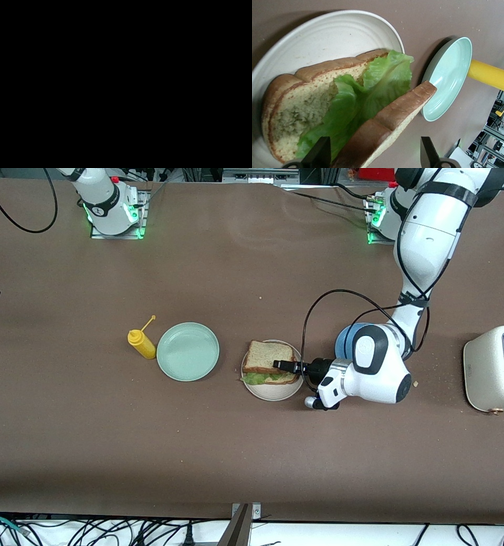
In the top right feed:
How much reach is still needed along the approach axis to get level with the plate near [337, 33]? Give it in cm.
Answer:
4.1
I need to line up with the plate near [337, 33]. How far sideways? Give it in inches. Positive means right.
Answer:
-1.6
